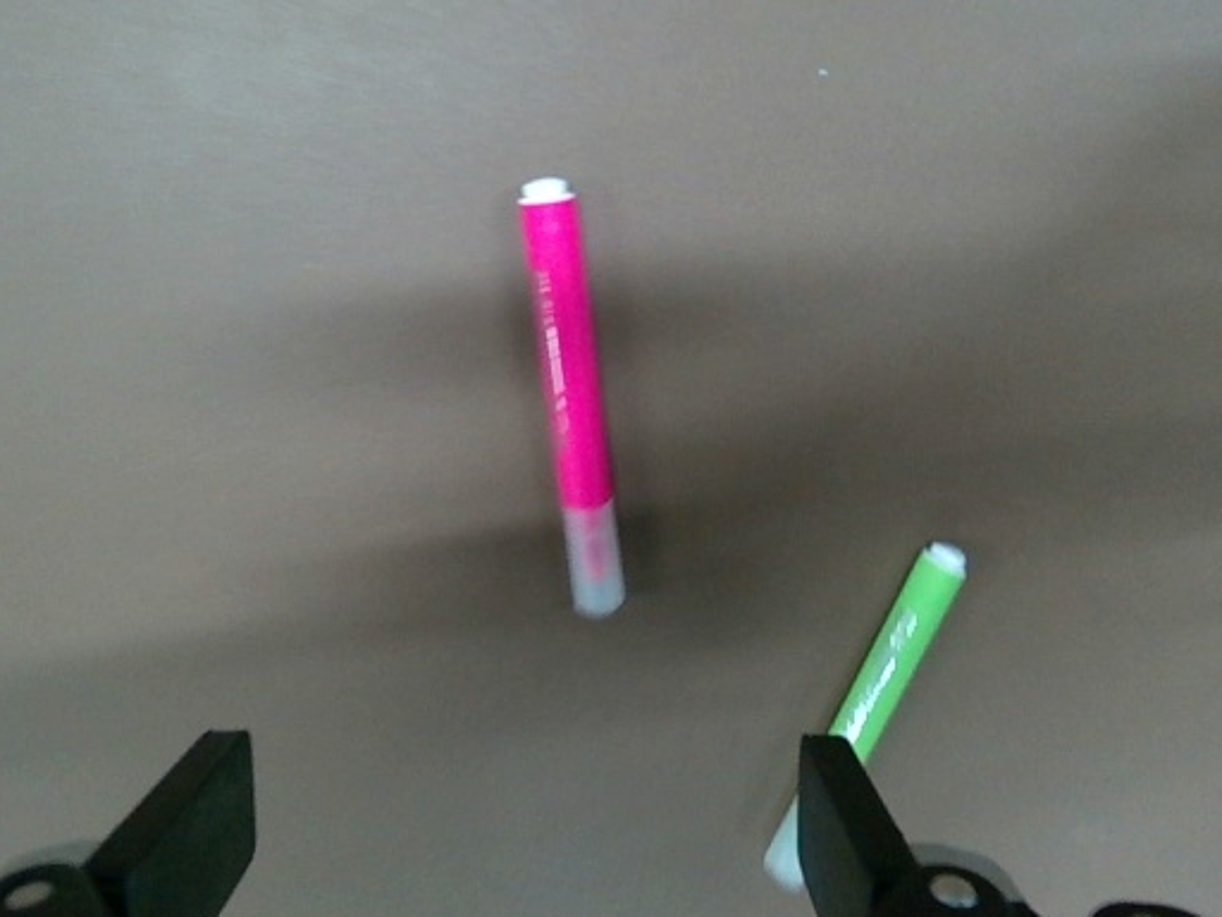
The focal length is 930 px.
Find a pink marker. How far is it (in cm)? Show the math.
Pixel: (569, 392)
Endpoints: (544, 179), (604, 614)
Apparent span = √((604 - 544)² + (614 - 179)²) = 439 px
True span ≈ 13.7 cm
Depth = focal length · true span / apparent span = 930 · 13.7 / 439 = 29.0 cm
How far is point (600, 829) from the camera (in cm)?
32.5
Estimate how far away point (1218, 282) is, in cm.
29.2
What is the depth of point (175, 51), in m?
0.243
